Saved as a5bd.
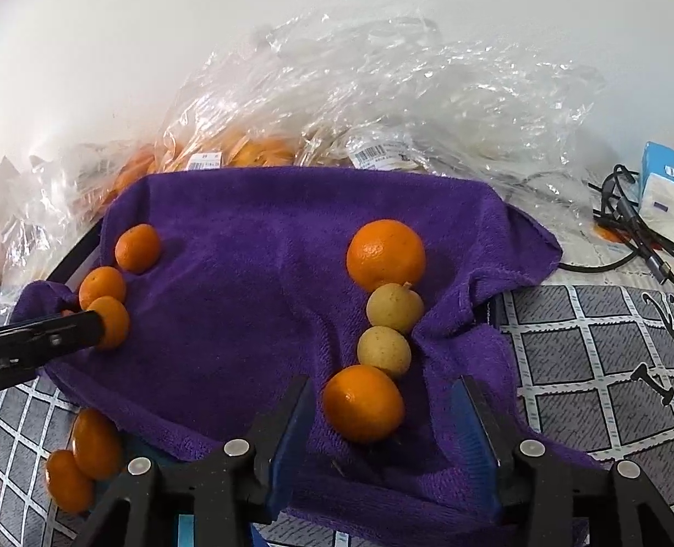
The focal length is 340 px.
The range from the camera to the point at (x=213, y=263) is 230 mm.
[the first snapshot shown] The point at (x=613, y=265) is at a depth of 182 mm.
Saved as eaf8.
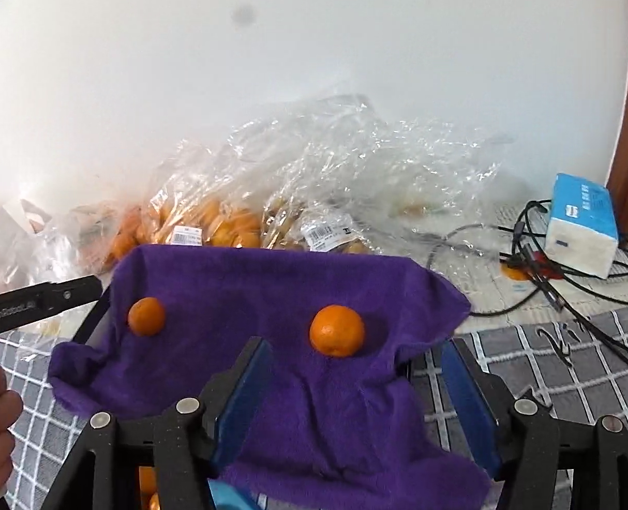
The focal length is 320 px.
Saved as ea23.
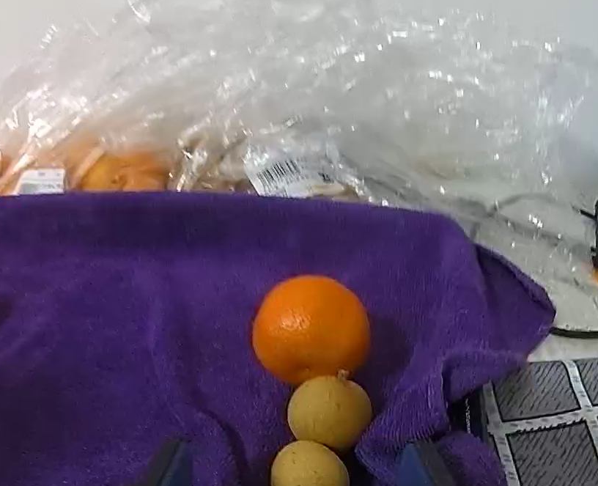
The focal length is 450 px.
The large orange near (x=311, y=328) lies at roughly 148 mm from the camera.
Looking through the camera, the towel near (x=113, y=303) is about 208 mm away.
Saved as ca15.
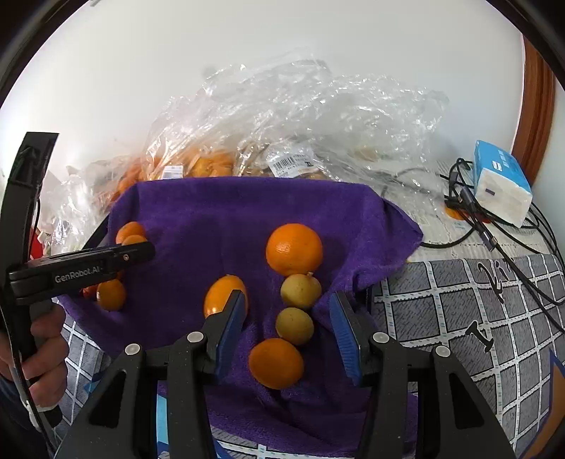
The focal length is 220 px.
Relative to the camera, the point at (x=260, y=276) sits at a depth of 174 mm.
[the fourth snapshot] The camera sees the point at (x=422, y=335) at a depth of 125 mm.
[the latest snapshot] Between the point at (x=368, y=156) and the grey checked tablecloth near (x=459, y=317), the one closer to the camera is the grey checked tablecloth near (x=459, y=317).
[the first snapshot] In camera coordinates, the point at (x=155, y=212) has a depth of 297 mm.
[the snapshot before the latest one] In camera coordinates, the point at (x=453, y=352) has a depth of 131 mm.
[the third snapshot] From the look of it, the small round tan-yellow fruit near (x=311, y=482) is 112 mm from the camera.
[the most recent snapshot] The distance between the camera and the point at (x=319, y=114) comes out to 232 mm.
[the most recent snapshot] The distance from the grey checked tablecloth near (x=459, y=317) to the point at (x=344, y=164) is 193 mm.
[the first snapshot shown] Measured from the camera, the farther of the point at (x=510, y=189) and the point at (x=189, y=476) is the point at (x=510, y=189).
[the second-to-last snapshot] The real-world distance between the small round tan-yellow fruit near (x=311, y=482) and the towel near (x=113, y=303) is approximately 140 mm.
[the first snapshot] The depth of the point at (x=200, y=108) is 324 mm.
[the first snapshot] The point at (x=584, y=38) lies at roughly 227 mm from the camera.
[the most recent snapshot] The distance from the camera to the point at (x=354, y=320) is 84 mm.
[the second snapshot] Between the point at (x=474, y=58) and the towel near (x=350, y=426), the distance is 409 mm.
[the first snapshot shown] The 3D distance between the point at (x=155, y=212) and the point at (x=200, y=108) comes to 125 mm.
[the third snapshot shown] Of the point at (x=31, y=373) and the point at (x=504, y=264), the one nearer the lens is the point at (x=31, y=373).
